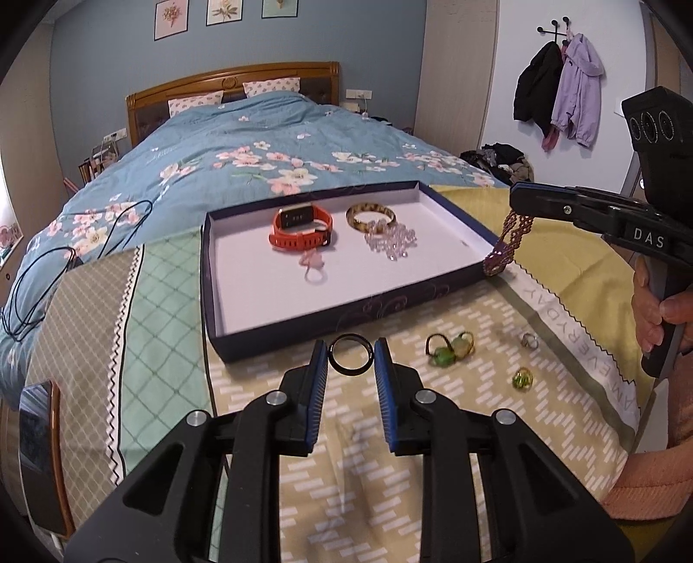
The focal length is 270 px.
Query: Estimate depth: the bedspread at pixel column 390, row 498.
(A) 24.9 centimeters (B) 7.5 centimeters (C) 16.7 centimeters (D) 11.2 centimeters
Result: (D) 11.2 centimeters
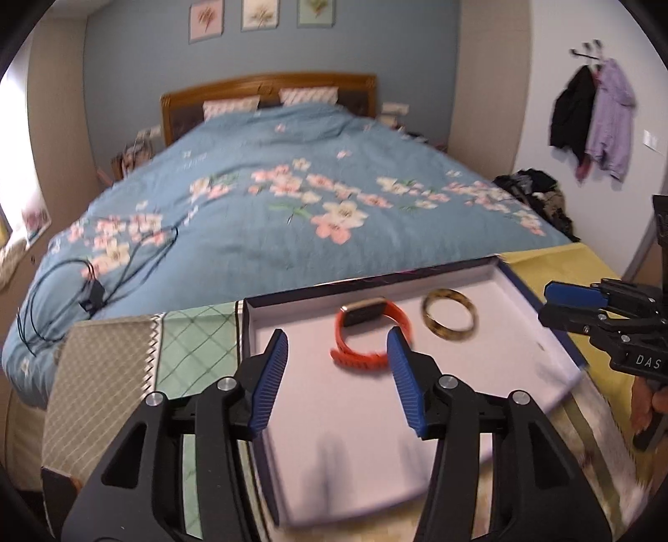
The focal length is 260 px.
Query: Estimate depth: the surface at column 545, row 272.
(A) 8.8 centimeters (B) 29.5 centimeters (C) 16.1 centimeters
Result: (B) 29.5 centimeters
